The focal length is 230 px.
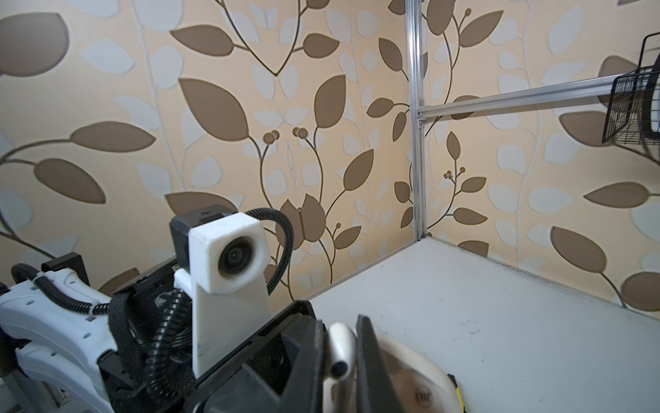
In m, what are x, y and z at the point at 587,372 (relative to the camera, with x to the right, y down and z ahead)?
(0.403, 0.262, 0.375)

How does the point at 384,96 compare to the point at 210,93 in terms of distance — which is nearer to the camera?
the point at 210,93

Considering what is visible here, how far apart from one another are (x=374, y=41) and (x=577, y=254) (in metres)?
0.733

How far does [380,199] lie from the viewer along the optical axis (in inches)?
31.62

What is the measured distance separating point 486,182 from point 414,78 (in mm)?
389

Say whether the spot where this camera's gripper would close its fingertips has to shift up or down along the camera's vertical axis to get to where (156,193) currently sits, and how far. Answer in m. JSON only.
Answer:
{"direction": "up", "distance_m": 0.063}

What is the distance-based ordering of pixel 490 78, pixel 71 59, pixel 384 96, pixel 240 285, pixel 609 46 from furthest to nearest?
pixel 384 96, pixel 490 78, pixel 609 46, pixel 71 59, pixel 240 285

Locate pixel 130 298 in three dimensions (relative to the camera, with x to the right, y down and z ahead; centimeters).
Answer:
(-16.0, 7.0, 17.7)

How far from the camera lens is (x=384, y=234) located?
84.1 centimetres

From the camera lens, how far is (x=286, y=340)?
13.8cm

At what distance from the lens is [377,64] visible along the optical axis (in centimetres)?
70.9

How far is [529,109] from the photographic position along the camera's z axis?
1.820ft

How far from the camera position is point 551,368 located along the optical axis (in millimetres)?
388

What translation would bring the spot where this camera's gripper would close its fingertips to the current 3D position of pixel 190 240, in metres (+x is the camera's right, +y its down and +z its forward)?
(-0.073, -0.032, 0.021)

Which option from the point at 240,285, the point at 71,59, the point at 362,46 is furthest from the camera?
the point at 362,46

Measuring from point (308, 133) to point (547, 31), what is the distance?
0.570 m

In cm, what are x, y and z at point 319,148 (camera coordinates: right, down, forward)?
(-5.2, -13.6, 65.1)

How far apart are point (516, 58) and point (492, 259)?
20.09 inches

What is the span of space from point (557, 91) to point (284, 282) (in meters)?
0.776

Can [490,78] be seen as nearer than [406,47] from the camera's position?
Yes

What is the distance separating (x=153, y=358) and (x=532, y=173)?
75.4cm

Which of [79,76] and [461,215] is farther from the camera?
[461,215]

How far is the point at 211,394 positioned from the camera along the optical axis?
112 millimetres

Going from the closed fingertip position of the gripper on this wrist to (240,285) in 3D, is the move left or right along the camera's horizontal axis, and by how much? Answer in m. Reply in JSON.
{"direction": "left", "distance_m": 0.051}

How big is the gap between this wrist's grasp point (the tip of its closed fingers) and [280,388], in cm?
7.4

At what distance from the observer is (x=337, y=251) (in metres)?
0.740

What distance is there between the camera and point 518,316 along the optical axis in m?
0.490
